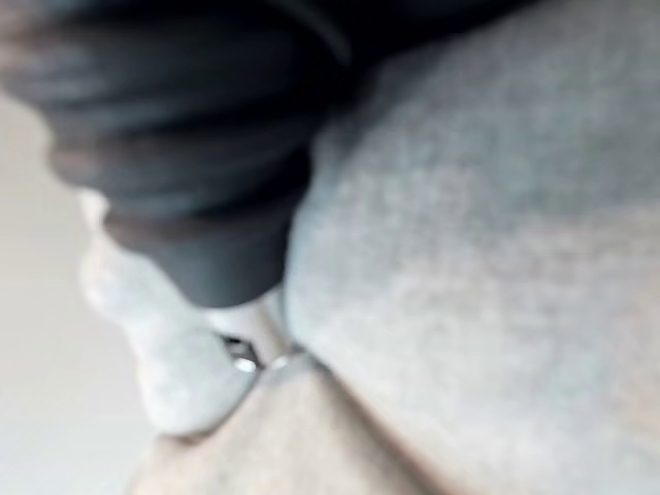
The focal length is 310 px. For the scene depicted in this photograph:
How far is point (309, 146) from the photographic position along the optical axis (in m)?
0.065

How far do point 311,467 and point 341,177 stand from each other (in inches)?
2.68

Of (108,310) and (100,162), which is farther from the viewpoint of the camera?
(108,310)

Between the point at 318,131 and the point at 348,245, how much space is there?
0.080ft

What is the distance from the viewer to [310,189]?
67 mm

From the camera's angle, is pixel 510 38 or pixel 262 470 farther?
pixel 262 470

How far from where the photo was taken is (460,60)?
5.3 cm

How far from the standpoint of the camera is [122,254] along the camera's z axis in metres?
0.086

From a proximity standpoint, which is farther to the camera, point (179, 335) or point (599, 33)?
point (179, 335)

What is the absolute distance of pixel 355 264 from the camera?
0.067 meters

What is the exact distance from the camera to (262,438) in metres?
0.085

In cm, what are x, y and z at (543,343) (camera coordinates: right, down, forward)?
(3.8, 1.4, 5.3)

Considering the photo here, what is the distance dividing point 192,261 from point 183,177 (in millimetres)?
18

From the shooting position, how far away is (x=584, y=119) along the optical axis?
4.7cm

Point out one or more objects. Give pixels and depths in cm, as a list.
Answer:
- cushion [486,236]: 5.4 cm

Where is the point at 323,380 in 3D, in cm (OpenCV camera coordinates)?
(0.1, 3.0, 7.9)

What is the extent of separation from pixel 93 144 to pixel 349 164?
4.4cm

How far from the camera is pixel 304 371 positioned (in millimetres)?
81
